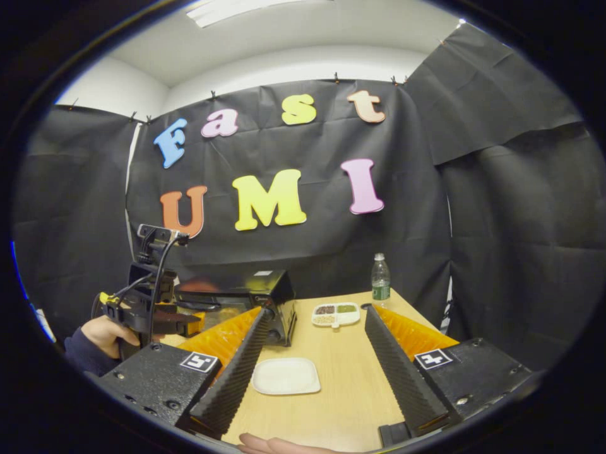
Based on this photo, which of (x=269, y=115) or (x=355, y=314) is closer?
(x=355, y=314)

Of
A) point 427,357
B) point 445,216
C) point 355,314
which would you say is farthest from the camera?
point 445,216

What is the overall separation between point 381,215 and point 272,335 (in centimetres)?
77.5

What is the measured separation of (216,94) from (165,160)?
628 mm

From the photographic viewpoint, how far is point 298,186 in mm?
984

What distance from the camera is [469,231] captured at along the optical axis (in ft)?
2.359

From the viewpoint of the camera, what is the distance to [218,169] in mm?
995

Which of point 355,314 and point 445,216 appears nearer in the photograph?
point 355,314

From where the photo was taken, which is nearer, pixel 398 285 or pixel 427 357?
pixel 427 357

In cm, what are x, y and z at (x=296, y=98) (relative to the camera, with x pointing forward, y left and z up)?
(99.8, 5.2, 89.3)

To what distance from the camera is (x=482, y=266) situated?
2.061 feet

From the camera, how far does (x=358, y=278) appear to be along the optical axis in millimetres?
930

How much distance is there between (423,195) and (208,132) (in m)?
1.290

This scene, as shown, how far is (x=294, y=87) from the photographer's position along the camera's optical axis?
3.279 ft

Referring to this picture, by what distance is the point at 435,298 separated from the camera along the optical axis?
89.4 cm

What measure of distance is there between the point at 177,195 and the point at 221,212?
13.15 inches

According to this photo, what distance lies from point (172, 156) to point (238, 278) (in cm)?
100.4

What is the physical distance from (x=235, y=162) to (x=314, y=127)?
47.8 cm

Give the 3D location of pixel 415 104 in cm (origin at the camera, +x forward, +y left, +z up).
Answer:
(91.1, -69.7, 89.9)

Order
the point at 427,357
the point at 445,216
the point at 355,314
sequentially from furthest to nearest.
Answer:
the point at 445,216 > the point at 355,314 > the point at 427,357

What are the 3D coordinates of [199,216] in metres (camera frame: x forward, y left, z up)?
(0.992, 0.561, 0.066)

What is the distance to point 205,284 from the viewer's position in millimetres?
557

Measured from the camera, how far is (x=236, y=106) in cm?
101.2
